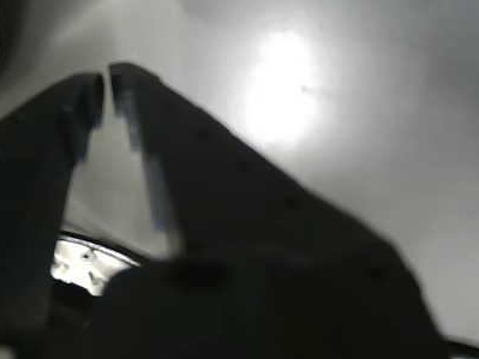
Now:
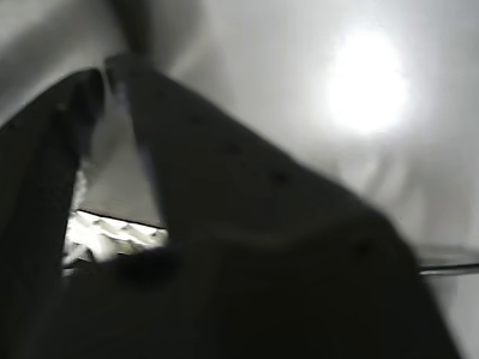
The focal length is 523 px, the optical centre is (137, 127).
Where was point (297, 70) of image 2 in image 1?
[216, 67]
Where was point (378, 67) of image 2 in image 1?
[331, 87]
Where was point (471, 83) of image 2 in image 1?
[454, 135]
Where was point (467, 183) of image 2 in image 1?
[413, 251]
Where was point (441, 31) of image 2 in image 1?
[433, 59]
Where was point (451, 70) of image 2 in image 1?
[433, 113]
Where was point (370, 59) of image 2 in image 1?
[322, 74]
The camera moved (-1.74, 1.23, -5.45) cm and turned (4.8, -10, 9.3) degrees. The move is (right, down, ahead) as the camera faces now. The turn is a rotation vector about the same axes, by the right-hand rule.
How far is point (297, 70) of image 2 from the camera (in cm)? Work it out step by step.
Same point in image 1: (216, 67)
Lens distortion: too large to triangulate
Depth ~ 20.1 cm
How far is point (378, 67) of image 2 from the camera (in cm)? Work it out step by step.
Same point in image 1: (331, 87)
Lens distortion: too large to triangulate
Depth ~ 17.8 cm
